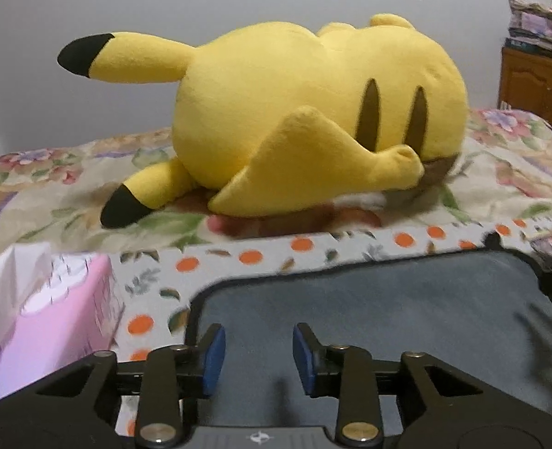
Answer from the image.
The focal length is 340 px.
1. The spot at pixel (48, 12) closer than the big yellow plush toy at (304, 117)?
No.
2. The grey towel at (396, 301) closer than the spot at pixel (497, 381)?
No.
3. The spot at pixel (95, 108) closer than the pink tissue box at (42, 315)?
No.
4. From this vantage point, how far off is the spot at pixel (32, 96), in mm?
1195 millimetres.
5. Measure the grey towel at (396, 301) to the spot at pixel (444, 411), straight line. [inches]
7.3 inches.
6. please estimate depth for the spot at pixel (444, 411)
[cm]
6.0 centimetres.
